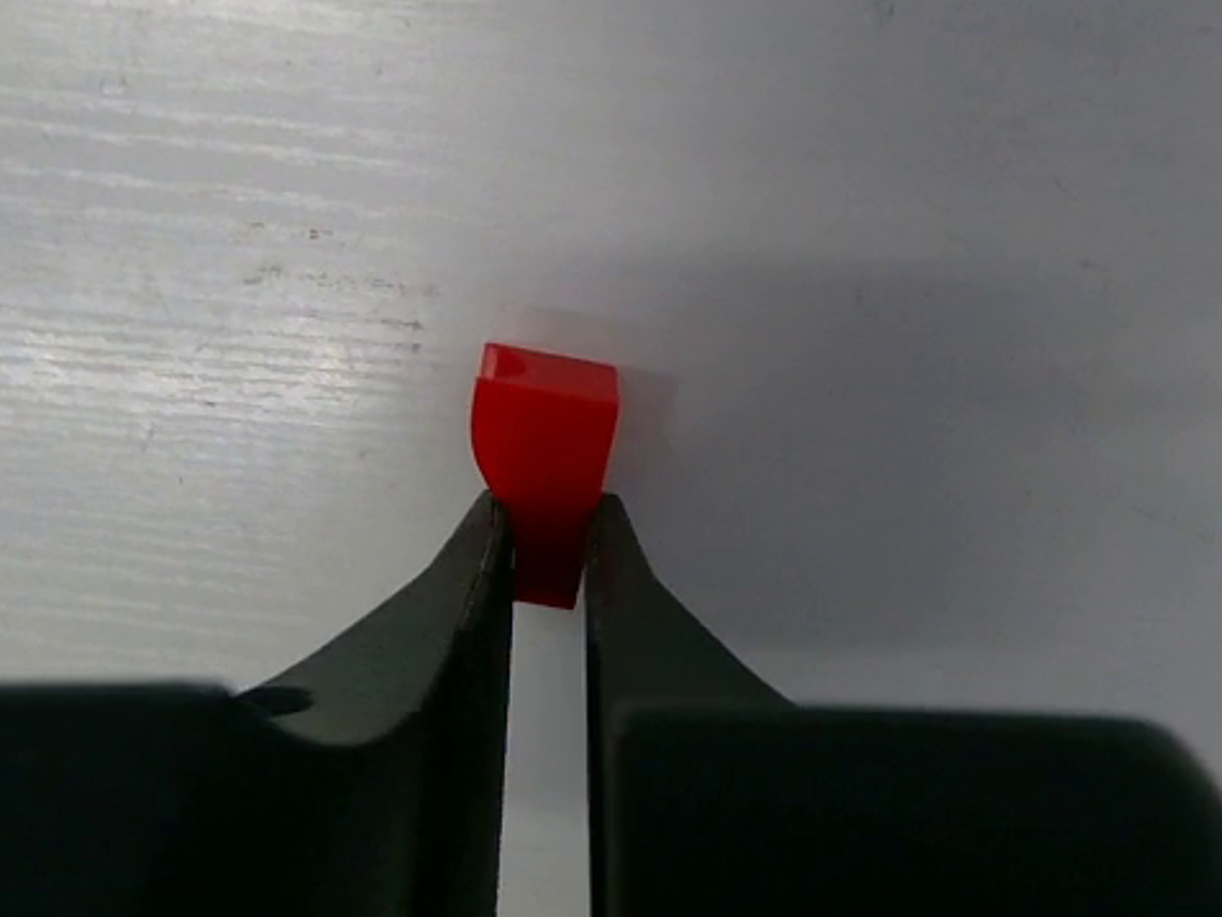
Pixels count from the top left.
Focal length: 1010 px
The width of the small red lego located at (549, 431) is 1.7 cm.
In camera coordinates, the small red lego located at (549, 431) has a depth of 13.0 cm.
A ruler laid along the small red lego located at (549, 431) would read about 2.8 cm.
